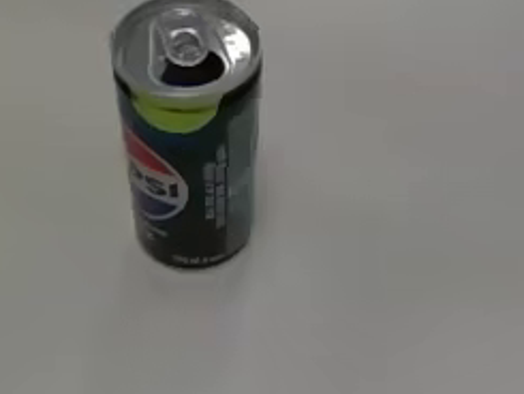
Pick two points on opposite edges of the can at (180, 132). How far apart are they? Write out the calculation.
True size ≈ 4.8 cm
Edges: (125, 140), (258, 121)
Size in pixels = √((258 - 125)² + (140 - 121)²) = 134 px
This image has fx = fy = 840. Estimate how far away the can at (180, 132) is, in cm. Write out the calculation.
Depth = focal length · true size / size in pixels = 840 · 4.8 / 134 = 30.1 cm
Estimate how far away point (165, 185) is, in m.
0.316
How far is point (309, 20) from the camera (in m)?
0.442
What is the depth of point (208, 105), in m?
0.279
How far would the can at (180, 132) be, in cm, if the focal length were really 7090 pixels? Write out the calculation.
Depth = focal length · true size / size in pixels = 7090 · 4.8 / 134 = 254.0 cm
